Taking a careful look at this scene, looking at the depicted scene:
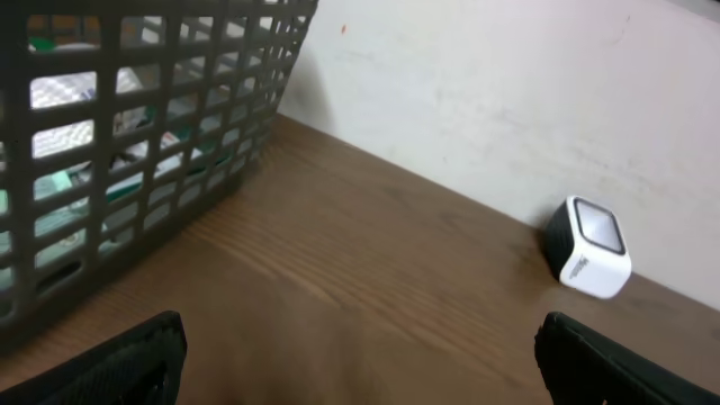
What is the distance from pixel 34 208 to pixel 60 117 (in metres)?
0.045

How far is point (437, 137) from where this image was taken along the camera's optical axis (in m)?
0.598

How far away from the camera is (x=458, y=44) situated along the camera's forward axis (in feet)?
1.747

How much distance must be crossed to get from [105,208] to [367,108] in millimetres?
454

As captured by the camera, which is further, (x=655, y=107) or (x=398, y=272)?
(x=655, y=107)

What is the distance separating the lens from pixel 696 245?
0.579 metres

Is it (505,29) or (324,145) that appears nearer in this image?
(505,29)

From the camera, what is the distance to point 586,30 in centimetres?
49.0

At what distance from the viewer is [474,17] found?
1.684ft

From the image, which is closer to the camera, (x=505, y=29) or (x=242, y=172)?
(x=242, y=172)

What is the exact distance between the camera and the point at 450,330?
353mm

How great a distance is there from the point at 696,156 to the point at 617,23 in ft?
0.759

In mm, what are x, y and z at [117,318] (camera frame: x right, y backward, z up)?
(-168, -248, -80)

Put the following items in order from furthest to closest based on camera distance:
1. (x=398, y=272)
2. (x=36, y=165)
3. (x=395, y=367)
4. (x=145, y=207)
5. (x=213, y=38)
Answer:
(x=398, y=272) > (x=395, y=367) > (x=145, y=207) > (x=213, y=38) > (x=36, y=165)

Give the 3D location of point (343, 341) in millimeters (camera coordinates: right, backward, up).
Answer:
(-15, -300, -114)

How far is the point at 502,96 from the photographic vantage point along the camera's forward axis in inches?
21.61

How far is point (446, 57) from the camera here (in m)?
0.543

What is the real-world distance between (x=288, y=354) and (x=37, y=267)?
0.534ft

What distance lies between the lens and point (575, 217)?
0.510 meters

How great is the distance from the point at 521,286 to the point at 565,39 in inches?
13.48

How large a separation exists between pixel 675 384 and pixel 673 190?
64.9cm

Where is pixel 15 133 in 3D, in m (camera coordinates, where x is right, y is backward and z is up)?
(-0.130, -0.135, 0.026)

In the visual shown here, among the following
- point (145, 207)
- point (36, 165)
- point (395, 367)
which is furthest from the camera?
point (395, 367)
